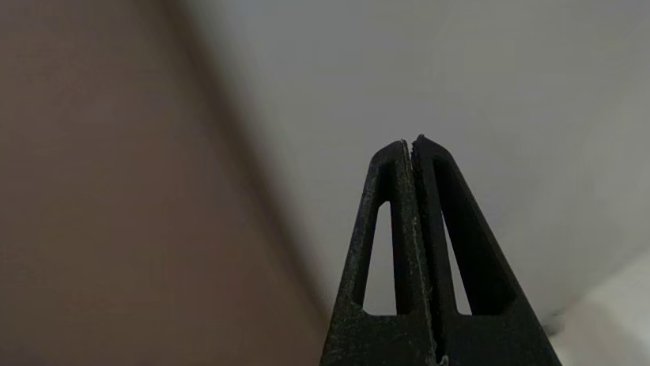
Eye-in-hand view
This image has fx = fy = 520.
distance from camera to pixel 92,290 (mm) ... 468
pixel 58,153 depth estimate (mm) ... 362
far object pixel 648,120 vs pixel 32,228 ... pixel 648,120
